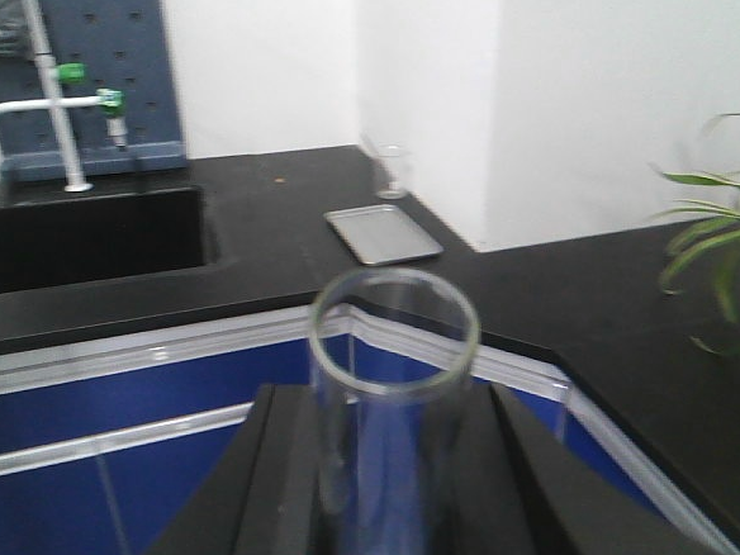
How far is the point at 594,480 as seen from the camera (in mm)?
86

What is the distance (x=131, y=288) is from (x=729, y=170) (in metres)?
1.091

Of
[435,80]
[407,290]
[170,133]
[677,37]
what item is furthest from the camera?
[170,133]

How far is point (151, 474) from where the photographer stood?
1.043m

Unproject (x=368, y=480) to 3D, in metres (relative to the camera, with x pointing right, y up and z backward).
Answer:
(0.000, -0.029, -0.090)

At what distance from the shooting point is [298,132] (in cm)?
160.1

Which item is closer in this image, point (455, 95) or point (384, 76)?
point (455, 95)

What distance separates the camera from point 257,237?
3.722 ft

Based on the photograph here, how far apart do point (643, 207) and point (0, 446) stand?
1131 mm

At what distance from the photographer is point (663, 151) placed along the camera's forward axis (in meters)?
1.110

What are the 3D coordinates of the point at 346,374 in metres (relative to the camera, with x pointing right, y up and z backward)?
(-0.003, -0.014, -0.087)

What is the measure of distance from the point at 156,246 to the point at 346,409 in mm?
1382

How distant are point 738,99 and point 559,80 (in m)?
0.386

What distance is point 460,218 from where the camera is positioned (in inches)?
44.66

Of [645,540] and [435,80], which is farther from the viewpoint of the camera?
[435,80]

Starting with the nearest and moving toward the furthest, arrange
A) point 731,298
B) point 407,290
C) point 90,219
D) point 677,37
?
point 407,290 → point 731,298 → point 677,37 → point 90,219

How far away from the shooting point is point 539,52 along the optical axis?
94.5 cm

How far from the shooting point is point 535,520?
0.272 ft

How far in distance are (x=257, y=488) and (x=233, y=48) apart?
59.64 inches

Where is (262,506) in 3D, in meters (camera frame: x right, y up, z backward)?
(-0.014, -0.031, -0.086)

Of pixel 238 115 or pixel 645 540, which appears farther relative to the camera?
pixel 238 115

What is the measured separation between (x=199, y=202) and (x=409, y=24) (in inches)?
21.91

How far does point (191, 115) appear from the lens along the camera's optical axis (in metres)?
1.500
